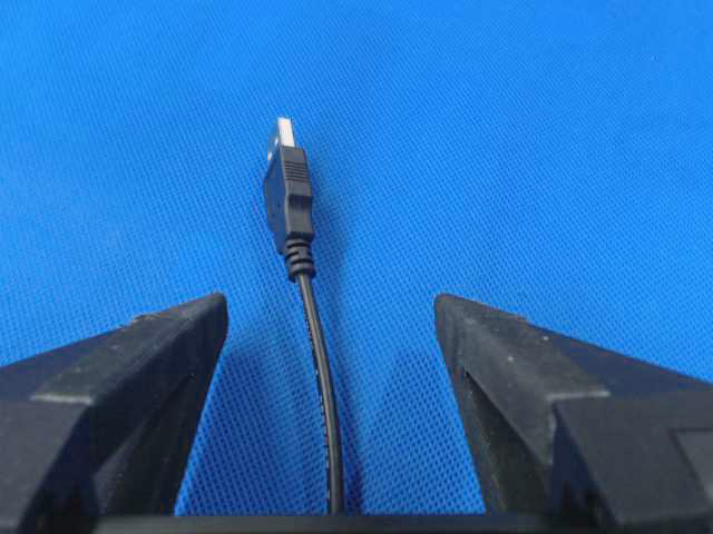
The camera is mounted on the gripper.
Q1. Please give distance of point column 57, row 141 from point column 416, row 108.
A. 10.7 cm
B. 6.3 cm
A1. A.

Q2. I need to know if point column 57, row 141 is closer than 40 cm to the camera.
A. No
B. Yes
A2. B.

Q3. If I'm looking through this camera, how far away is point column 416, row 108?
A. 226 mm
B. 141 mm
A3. A.

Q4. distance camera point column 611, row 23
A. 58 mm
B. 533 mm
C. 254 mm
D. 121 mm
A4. C.

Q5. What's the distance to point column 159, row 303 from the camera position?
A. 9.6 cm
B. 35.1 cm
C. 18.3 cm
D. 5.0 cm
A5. C.

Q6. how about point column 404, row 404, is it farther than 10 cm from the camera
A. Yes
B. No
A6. A.

